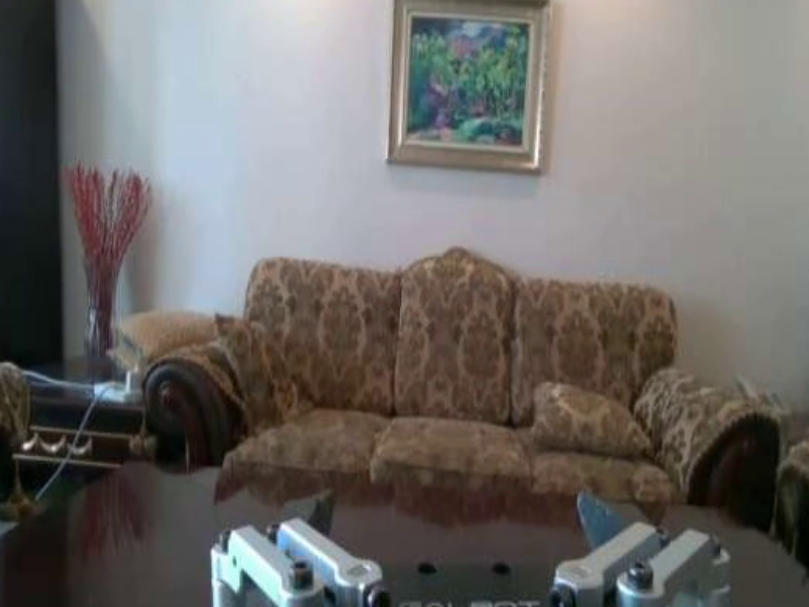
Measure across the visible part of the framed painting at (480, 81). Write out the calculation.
Real size ~ 77.6 cm
Edges: (392, 77), (544, 85)
Size in the image = sqrt((544 - 392)**2 + (85 - 77)**2) = 152 px
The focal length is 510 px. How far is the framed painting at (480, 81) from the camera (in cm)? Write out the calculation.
Distance from the camera = focal length * real size / size in the image = 510 * 77.6 / 152 = 260.4 cm
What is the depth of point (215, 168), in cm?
271.0
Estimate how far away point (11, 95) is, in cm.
243.5
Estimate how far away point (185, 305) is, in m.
2.76
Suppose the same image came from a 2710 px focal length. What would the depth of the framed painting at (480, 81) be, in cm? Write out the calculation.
Distance from the camera = focal length * real size / size in the image = 2710 * 77.6 / 152 = 1383.5 cm
